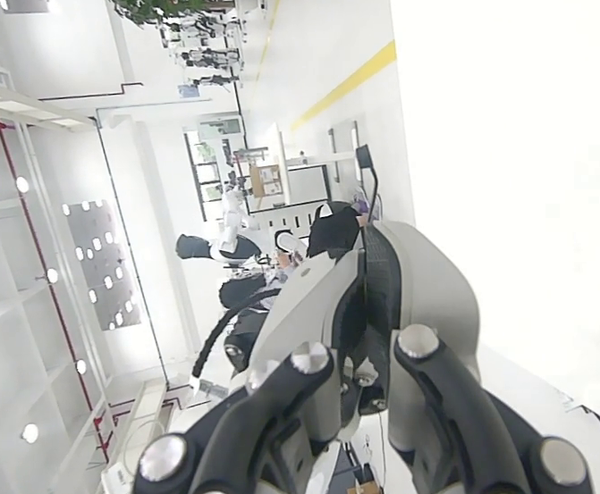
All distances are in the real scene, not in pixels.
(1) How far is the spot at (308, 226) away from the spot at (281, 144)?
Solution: ~4 ft
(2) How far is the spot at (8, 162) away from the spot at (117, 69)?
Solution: ~7 ft
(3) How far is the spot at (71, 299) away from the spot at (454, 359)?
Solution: ~25 ft
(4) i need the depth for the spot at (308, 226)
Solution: ~13 ft
